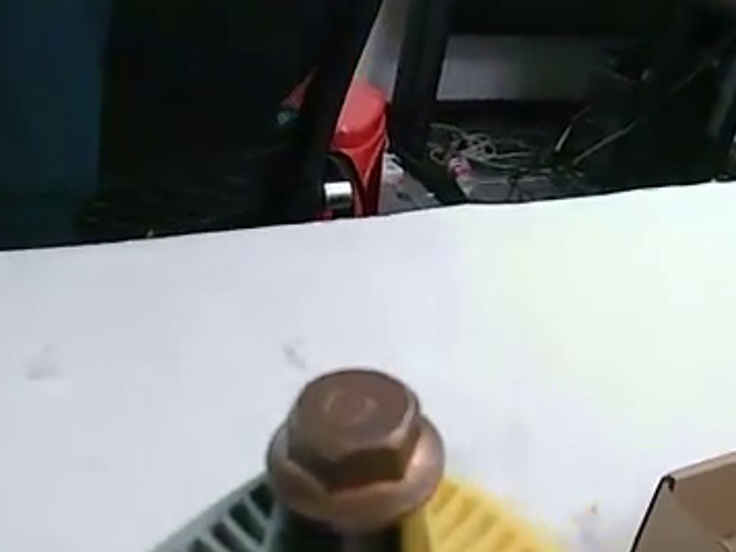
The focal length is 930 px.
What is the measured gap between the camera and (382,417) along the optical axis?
0.371ft

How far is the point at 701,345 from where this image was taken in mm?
613

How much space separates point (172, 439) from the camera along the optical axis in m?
0.468

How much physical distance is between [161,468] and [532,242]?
352 millimetres

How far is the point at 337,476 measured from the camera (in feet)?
0.364

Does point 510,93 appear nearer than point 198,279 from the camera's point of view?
No

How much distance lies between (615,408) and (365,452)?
46.2cm

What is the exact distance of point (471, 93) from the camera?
2.717 metres

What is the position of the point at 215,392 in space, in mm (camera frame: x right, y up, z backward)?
(-82, -63, -502)

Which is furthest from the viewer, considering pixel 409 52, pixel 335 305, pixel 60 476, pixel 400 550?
pixel 409 52

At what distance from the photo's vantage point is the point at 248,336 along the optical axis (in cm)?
54.7

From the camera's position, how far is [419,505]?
114 millimetres

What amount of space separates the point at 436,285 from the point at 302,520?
51.7 cm

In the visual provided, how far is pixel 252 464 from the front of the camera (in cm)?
46.0

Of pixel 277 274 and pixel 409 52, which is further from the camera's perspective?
pixel 409 52

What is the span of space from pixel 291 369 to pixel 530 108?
7.908ft

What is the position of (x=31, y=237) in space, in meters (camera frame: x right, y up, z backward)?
(-0.252, 0.029, -0.712)

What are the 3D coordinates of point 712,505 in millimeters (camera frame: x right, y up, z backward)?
(172, -115, -458)

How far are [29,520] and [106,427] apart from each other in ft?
0.216

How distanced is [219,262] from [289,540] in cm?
51.2

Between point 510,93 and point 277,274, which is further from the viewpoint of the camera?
point 510,93

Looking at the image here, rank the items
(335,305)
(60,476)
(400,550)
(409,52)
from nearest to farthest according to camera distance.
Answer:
(400,550) < (60,476) < (335,305) < (409,52)

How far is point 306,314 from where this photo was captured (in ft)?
1.886
